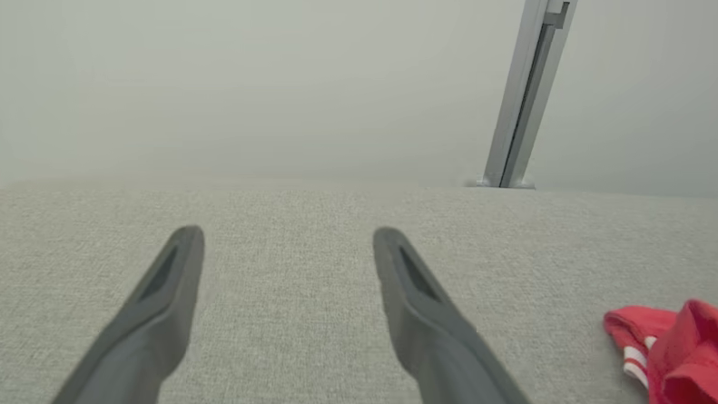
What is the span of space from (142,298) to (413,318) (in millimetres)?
49

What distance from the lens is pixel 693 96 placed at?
0.709 metres

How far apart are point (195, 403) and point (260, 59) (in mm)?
557

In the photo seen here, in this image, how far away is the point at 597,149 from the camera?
74.8 cm

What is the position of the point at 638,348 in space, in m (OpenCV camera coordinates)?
(0.140, 0.074, 0.238)

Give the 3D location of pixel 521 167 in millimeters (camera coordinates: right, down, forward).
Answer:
(263, -57, 762)

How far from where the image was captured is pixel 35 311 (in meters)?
0.242

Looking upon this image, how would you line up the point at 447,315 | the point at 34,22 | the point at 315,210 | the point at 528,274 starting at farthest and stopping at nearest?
the point at 34,22 → the point at 315,210 → the point at 528,274 → the point at 447,315

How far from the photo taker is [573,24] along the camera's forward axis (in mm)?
653

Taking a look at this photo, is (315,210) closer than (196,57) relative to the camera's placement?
Yes

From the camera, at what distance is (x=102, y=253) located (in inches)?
11.71

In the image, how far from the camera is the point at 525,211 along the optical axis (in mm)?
402

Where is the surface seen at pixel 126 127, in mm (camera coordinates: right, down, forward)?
(-387, -126, 701)

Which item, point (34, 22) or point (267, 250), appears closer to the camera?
point (267, 250)

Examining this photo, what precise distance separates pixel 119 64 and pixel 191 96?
4.83 inches

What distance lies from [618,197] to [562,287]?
19.7cm

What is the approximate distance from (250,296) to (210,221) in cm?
10.4

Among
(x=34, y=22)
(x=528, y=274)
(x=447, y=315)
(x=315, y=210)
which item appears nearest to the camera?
(x=447, y=315)

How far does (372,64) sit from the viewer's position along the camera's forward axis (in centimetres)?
66.6

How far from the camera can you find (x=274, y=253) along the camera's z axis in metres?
0.311

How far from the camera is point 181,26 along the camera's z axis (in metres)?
0.631

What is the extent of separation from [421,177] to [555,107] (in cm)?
22.2
